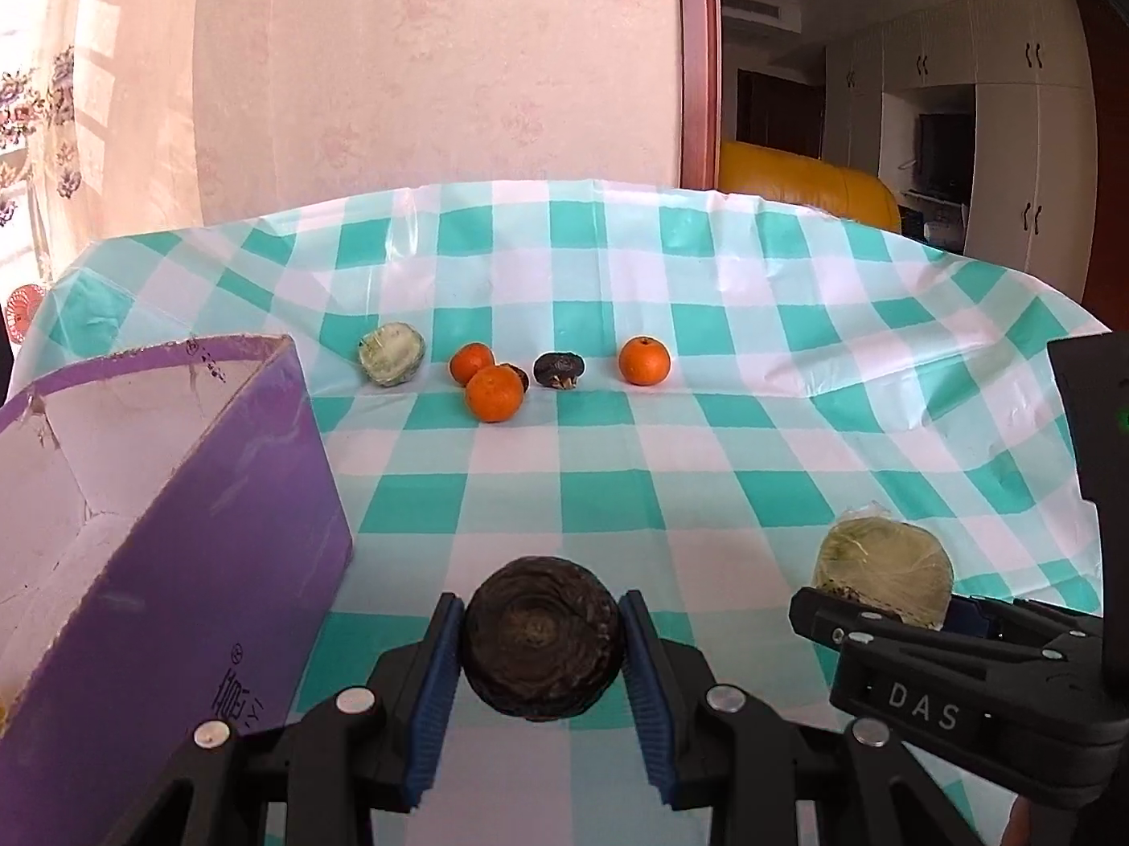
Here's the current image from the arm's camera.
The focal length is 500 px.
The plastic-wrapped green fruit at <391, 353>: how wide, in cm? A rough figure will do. 6
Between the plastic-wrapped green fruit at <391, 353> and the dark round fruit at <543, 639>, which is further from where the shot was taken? plastic-wrapped green fruit
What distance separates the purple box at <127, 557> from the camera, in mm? 87
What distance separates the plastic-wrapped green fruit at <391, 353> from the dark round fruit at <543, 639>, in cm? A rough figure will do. 36
